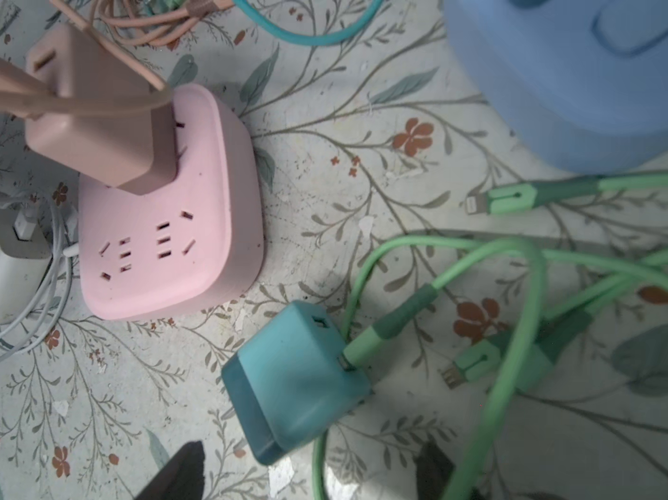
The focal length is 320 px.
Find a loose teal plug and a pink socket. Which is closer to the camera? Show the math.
Loose teal plug: at (300, 379), depth ≈ 11.2 cm
Pink socket: at (170, 265), depth ≈ 14.0 cm
Comparison: 11.2 < 14.0
Answer: loose teal plug
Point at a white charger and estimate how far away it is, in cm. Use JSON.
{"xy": [13, 265], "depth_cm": 19.9}
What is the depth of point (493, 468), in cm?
11.0
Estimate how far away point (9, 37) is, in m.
0.290
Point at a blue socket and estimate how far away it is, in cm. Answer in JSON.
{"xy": [611, 73], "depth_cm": 8.5}
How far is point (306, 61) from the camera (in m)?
0.160
